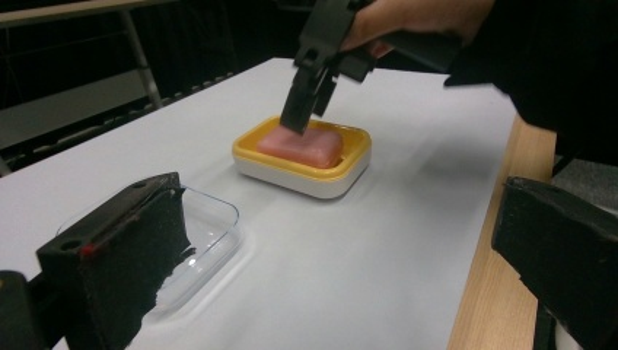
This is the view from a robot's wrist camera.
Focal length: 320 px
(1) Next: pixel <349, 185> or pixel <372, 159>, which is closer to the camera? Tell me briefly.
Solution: pixel <349, 185>
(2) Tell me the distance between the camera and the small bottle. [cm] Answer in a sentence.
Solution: I can't find the small bottle in this picture.
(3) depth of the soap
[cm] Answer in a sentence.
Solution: Its depth is about 30.1 centimeters.
